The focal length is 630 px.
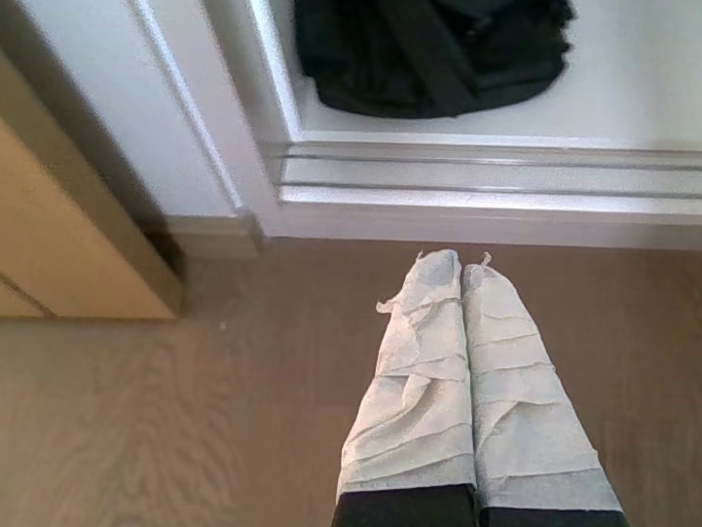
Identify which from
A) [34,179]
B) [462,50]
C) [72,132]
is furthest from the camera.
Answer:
[462,50]

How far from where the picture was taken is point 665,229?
756 mm

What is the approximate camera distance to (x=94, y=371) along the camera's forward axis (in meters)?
0.777

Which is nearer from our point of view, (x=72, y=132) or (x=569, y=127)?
(x=72, y=132)

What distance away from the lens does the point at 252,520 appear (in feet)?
2.220

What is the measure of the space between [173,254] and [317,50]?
31.3cm

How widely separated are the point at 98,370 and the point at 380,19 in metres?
0.529

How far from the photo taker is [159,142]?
2.151 feet

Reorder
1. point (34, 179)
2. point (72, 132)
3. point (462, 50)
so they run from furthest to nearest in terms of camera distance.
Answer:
point (462, 50) → point (72, 132) → point (34, 179)

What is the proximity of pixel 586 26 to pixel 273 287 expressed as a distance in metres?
0.552

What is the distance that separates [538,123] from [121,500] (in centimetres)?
66.8

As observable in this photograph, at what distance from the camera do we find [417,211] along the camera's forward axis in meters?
0.779

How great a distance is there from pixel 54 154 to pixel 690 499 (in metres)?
0.702

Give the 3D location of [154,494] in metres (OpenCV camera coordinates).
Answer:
(-0.217, 0.257, 0.701)

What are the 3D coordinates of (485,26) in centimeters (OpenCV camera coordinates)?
(16.1, -28.0, 75.7)

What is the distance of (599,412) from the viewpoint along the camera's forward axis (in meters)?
0.694

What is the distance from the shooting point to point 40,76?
0.580 meters

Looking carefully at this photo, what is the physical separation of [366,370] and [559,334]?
0.236 meters

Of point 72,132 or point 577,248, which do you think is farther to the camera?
point 577,248

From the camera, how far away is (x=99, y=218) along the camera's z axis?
1.946 ft

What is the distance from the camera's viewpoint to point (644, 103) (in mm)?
796

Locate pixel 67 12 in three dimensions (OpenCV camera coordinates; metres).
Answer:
(-0.219, -0.195, 0.519)

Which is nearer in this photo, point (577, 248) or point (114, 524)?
point (114, 524)
